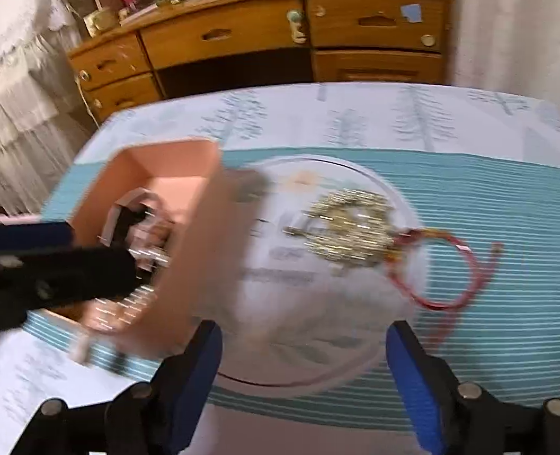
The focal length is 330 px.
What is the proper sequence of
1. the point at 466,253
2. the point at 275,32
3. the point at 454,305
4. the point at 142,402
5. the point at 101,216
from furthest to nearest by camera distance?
the point at 275,32
the point at 101,216
the point at 466,253
the point at 454,305
the point at 142,402

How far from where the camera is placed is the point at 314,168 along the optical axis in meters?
0.284

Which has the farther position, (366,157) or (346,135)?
(346,135)

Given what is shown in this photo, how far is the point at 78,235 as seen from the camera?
0.247m

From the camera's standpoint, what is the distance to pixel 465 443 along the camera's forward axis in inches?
2.01

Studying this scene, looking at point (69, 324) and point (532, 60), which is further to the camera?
point (532, 60)

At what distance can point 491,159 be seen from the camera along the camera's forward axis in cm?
25.4

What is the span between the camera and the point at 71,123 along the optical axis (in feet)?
3.409

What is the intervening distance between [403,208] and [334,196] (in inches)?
2.18

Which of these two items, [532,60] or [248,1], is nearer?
[532,60]

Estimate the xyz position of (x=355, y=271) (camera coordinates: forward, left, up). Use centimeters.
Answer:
(21.2, -5.0, -2.9)

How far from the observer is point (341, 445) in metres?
0.145

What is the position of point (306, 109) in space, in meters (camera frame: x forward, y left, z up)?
(0.349, -0.028, 0.133)

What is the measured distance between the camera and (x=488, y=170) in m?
0.246

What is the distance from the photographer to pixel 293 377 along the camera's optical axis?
0.176 m

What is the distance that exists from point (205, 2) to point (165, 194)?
687 millimetres

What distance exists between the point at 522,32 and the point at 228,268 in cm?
51.2

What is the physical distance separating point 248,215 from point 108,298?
0.574 feet

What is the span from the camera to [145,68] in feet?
2.861

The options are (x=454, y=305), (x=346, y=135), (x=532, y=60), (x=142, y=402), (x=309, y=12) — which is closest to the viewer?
(x=142, y=402)

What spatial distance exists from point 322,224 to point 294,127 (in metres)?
0.137

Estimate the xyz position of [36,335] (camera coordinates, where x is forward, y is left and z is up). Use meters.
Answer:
(0.228, 0.230, -0.096)

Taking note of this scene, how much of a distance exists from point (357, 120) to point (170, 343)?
0.271 m
